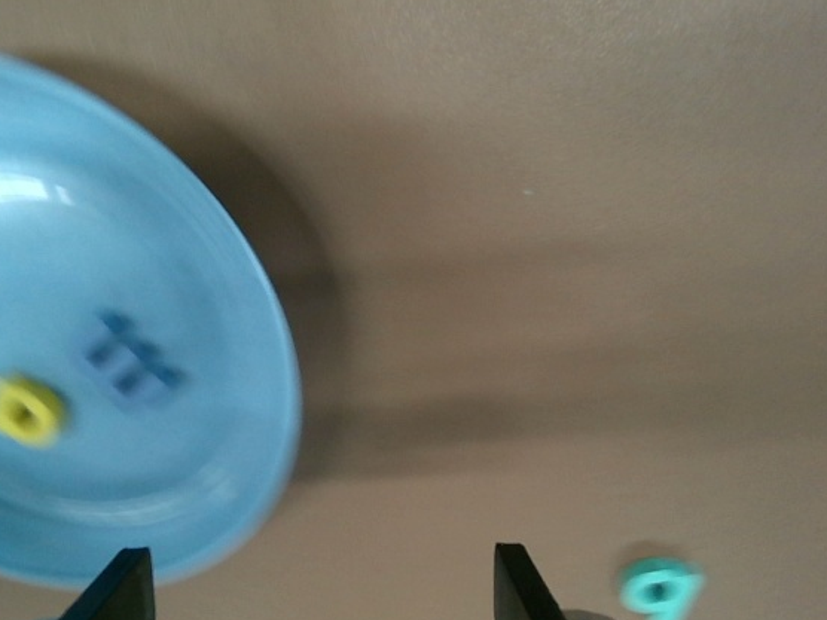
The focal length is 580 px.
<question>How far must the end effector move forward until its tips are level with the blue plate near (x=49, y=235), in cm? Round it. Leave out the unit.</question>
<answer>4</answer>
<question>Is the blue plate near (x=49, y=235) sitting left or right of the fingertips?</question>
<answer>left</answer>
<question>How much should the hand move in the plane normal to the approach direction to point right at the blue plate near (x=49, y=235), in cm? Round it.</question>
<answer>10 left, 9 up</answer>
